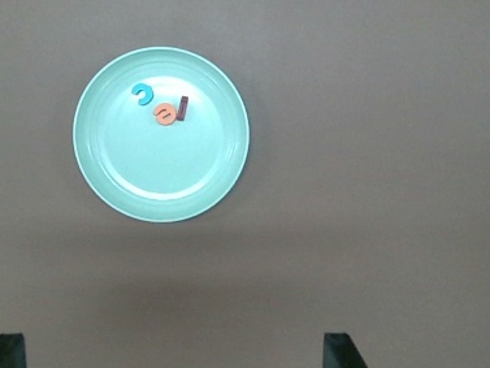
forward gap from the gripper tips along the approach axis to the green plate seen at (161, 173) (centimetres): 42.4
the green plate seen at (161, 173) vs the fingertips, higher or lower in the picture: higher
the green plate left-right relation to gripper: left
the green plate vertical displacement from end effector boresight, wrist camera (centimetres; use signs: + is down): -0.2
